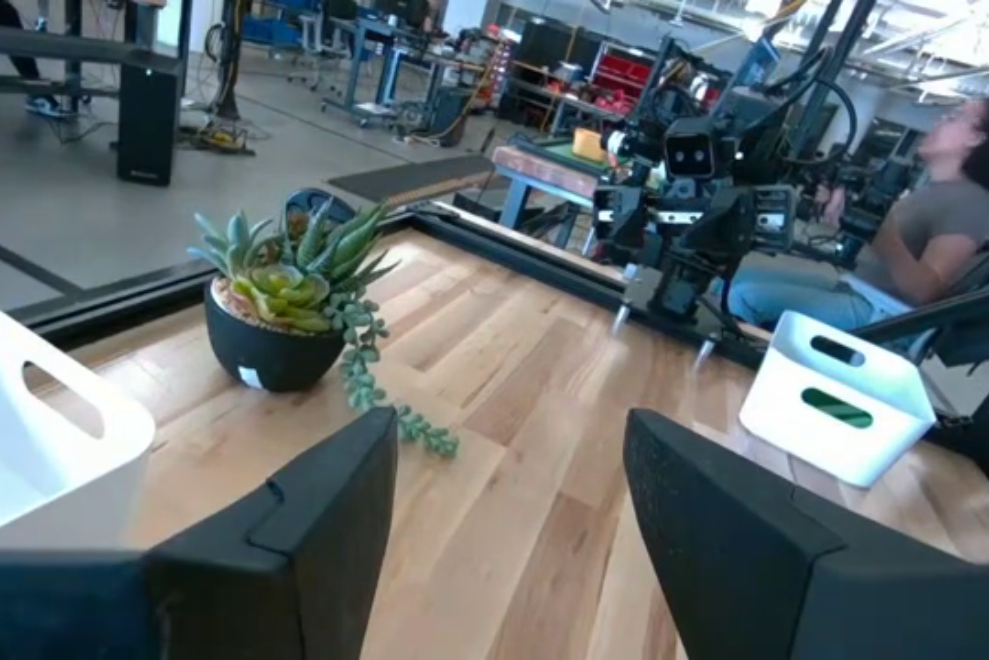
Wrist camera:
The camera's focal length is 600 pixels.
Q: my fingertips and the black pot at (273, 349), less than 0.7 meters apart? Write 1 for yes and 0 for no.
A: 1
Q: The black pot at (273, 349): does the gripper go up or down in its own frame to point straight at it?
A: down
